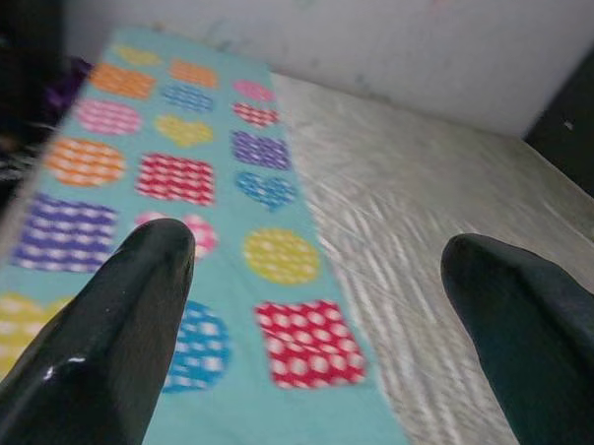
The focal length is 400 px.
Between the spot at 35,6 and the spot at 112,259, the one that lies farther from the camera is the spot at 35,6.
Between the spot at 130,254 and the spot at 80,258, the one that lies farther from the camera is the spot at 80,258.
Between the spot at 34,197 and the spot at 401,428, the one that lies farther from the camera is the spot at 34,197.
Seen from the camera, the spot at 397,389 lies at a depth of 549 mm.
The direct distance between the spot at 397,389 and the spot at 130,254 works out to 547 mm.
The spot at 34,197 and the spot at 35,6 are 657 mm apart.
